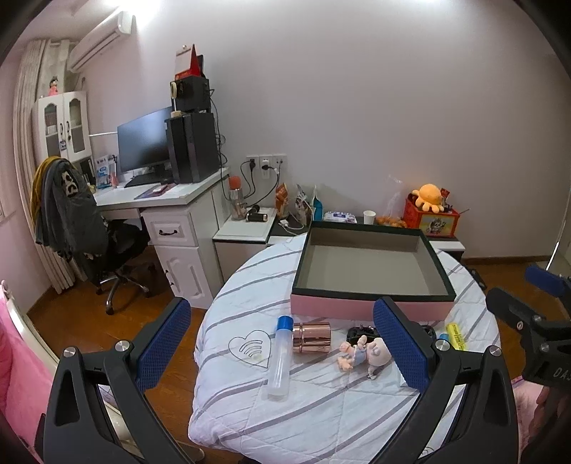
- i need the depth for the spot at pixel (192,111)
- Approx. 95.8 cm
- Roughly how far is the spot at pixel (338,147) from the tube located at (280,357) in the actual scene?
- Approx. 118.6 cm
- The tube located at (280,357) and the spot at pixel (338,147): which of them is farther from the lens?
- The spot at pixel (338,147)
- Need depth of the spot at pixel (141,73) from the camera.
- Approx. 105.3 cm
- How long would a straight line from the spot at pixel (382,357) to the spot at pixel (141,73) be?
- Approx. 197.6 cm
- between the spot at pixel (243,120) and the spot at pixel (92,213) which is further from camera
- The spot at pixel (243,120)
